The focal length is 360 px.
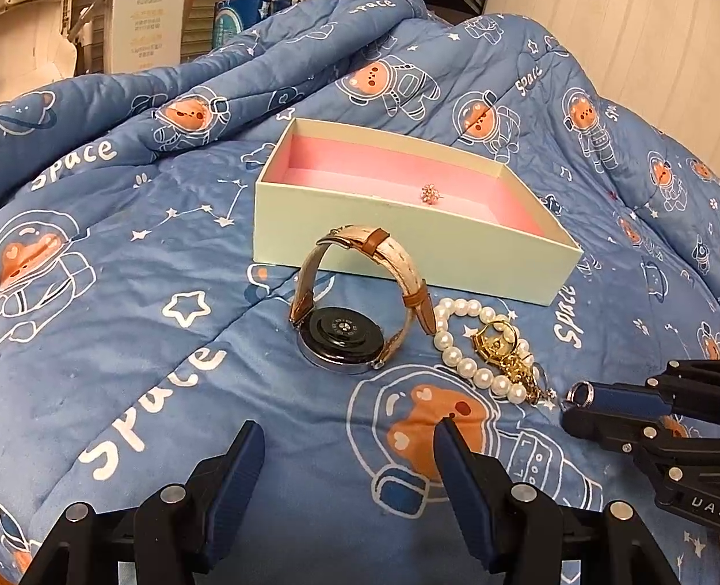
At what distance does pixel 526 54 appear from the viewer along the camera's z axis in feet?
1.204

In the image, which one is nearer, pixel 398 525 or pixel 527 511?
pixel 527 511

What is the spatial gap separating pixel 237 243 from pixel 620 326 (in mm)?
291

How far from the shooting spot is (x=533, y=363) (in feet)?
0.585

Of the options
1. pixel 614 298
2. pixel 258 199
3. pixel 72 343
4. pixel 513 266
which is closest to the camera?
pixel 72 343

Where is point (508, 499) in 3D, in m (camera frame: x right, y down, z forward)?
(0.036, 0.048, 0.068)

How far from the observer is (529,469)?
12.4cm

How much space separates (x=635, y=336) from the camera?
0.745 feet

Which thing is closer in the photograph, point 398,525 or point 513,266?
point 398,525

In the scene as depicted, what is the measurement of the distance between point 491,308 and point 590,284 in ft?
0.479

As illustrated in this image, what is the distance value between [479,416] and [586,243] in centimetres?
29.9

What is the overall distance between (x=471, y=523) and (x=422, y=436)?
0.059 metres

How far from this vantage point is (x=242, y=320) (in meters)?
0.156

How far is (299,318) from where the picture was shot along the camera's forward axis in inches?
6.31

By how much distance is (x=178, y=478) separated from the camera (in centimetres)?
9.2

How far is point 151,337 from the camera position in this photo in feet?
0.432

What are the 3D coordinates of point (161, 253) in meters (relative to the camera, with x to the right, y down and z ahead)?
(-0.109, -0.024, 0.173)

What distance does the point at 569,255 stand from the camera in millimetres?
194

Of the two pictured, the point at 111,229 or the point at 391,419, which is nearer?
the point at 391,419

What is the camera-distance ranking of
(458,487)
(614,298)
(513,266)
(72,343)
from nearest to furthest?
(458,487), (72,343), (513,266), (614,298)

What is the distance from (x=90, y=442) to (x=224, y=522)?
0.219 ft

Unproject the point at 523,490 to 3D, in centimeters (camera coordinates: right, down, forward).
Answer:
(4.1, 4.7, 6.9)

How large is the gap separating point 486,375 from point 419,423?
43 mm
